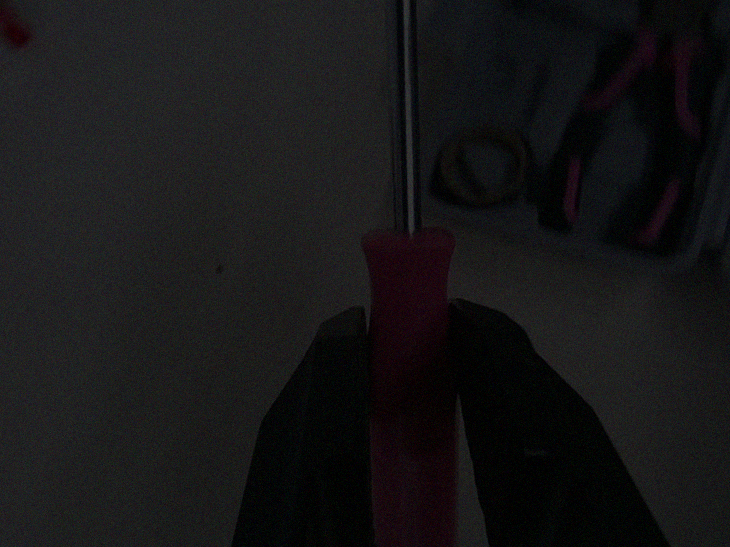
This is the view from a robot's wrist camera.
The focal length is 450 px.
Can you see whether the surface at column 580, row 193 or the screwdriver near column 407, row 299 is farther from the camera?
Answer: The surface at column 580, row 193
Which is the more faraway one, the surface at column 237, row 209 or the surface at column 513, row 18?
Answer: The surface at column 237, row 209
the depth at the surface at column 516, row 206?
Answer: 19.5 centimeters
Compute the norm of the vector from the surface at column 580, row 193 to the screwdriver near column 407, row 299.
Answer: 13.4 centimeters
